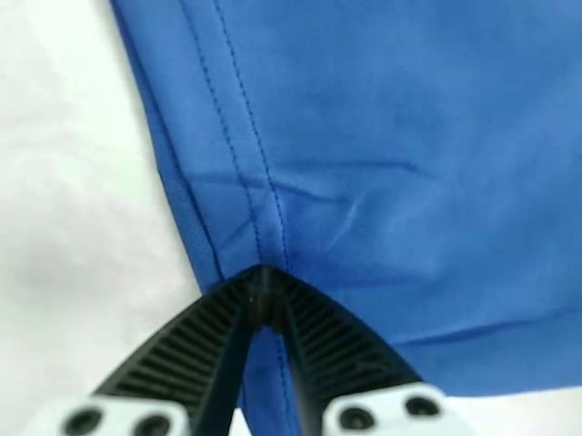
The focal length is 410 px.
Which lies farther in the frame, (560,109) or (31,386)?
(31,386)

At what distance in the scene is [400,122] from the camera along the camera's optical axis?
114 millimetres

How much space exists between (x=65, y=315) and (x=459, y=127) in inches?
5.23

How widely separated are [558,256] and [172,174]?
11.8 centimetres

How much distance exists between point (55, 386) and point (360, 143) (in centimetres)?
12.9

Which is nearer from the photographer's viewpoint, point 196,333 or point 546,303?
point 196,333

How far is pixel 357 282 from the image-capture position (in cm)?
12.6

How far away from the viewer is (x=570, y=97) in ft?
0.373

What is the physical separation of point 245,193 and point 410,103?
0.052 metres

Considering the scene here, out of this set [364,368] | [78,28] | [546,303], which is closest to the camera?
[364,368]

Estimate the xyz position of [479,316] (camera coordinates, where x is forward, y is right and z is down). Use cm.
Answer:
(13.0, 5.9, 3.1)

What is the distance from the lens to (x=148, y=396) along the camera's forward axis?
77 millimetres

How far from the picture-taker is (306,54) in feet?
0.353

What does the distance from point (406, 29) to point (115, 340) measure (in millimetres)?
127

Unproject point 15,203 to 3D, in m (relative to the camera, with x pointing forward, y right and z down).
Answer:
(0.121, -0.081, -0.004)

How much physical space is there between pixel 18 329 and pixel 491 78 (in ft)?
0.535

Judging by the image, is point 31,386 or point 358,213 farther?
point 31,386

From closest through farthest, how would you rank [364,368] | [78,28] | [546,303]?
1. [364,368]
2. [78,28]
3. [546,303]

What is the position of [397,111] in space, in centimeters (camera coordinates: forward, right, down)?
(11.3, 2.9, -2.9)

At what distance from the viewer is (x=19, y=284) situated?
0.129 metres

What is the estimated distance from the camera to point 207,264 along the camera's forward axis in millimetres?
122

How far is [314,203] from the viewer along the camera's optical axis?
4.63 inches

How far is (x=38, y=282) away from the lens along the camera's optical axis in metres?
0.129
